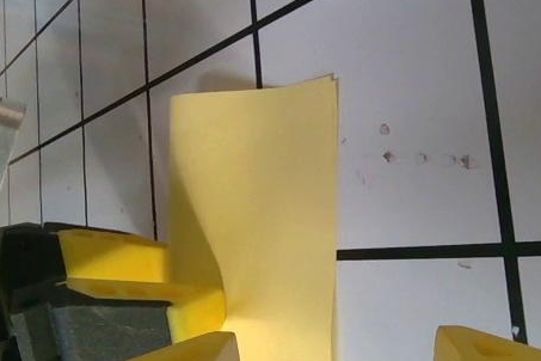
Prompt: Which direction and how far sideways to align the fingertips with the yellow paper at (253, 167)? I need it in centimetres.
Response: 3.3cm to the left

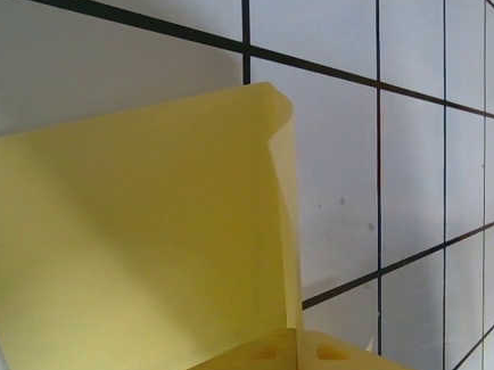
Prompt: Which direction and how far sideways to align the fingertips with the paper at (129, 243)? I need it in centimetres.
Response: 4.4cm to the left

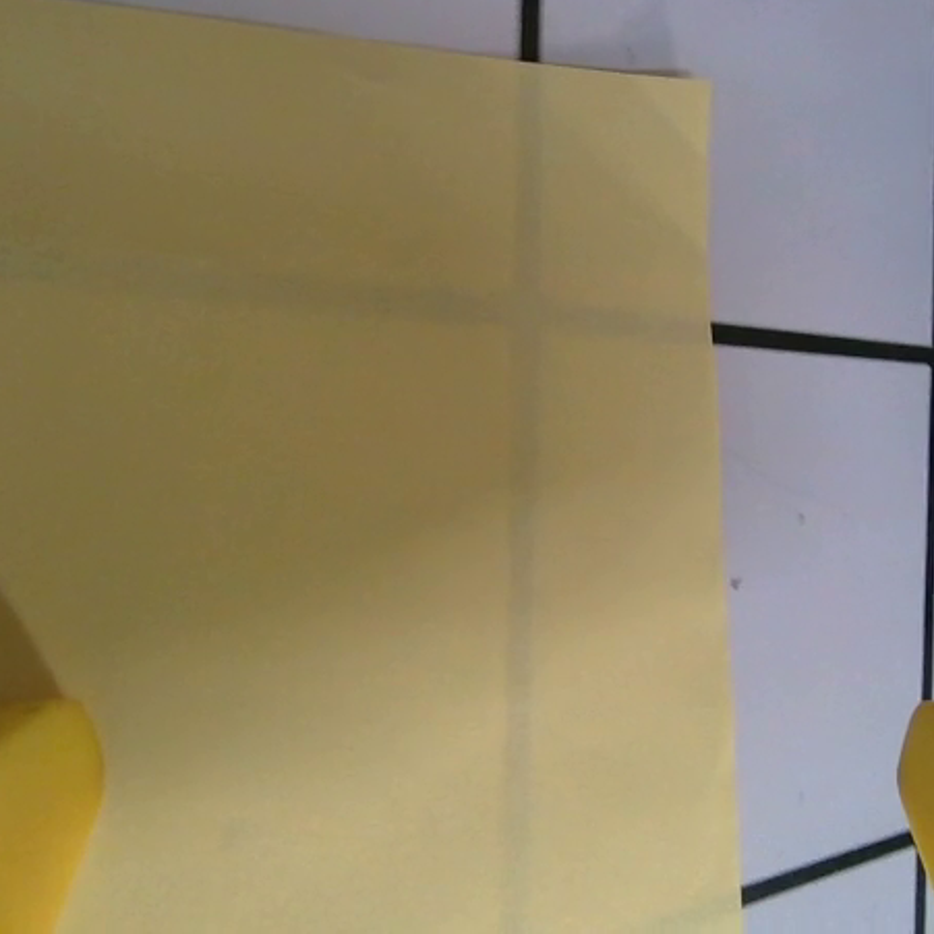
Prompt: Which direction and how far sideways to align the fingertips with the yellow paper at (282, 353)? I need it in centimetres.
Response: 2.7cm to the left

